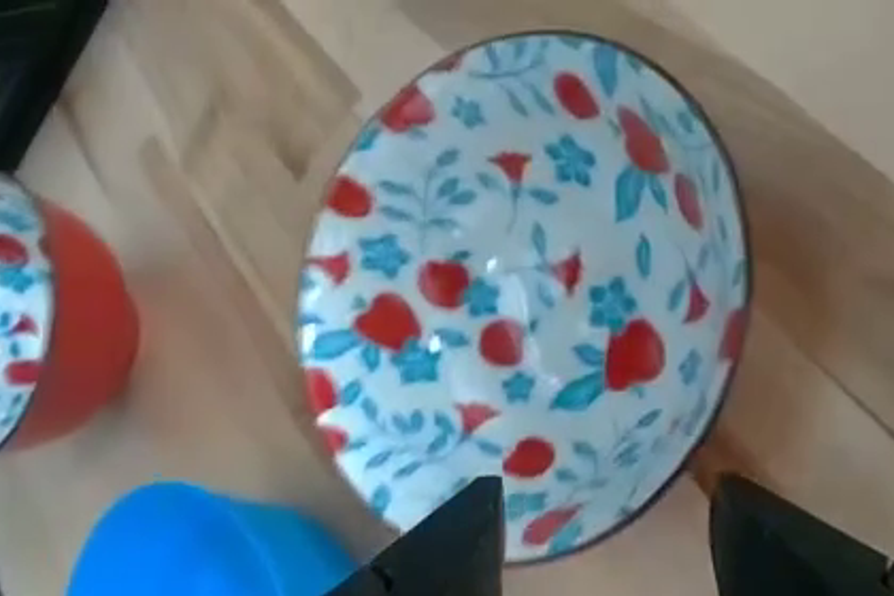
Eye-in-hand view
<question>If the gripper were to line up with the white floral mini bowl seen at column 524, row 284, would it shift left or right?</question>
<answer>Left, that's it.</answer>
<question>move needed by the fingertips to reach the blue bowl seen at column 203, row 563, gripper frame</question>
<answer>14.1 cm left, 9.9 cm down and 12.3 cm forward in the hand's frame.</answer>
<question>how much further forward from fingertips to the white floral mini bowl seen at column 524, row 284</question>
<answer>The white floral mini bowl seen at column 524, row 284: 10.6 cm.</answer>
<question>Operator here: in the gripper camera, should I jog up or down to aim at the white floral mini bowl seen at column 524, row 284?</question>
<answer>That's a move up.</answer>
